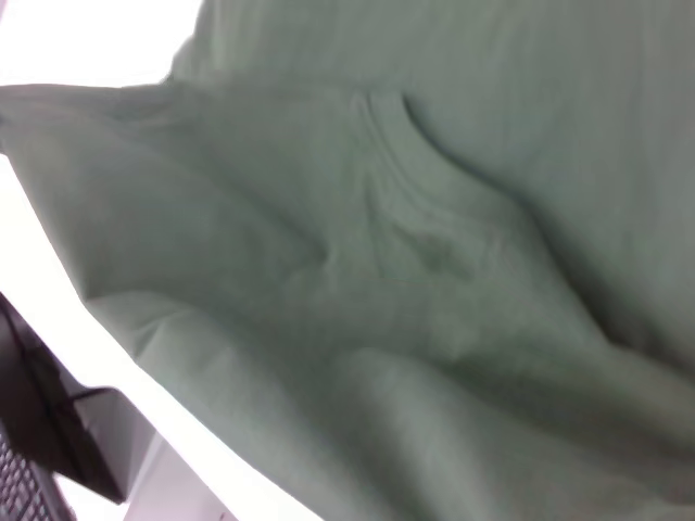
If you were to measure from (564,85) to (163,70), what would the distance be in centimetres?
34.2

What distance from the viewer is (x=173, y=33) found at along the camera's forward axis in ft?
1.78

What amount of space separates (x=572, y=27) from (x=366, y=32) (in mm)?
126

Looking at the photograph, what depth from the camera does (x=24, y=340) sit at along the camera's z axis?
93.9 cm

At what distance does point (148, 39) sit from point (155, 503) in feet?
1.77

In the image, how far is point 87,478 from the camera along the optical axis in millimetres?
820

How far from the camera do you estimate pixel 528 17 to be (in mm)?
341

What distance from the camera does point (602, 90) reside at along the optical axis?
31.7cm

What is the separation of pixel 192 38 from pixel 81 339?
0.26 meters

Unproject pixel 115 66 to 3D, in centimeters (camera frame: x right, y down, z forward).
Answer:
(-21.1, -17.3, 58.6)

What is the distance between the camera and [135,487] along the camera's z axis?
2.650 feet

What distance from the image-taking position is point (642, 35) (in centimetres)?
30.9

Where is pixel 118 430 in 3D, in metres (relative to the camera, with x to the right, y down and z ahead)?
(-0.297, 0.211, 0.836)

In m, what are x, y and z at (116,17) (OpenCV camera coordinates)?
(-0.214, -0.221, 0.598)

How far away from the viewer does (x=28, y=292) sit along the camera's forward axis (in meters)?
0.62

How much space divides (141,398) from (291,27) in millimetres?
290

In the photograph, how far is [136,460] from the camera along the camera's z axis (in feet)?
2.65

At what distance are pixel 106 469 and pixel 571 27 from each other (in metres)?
0.76
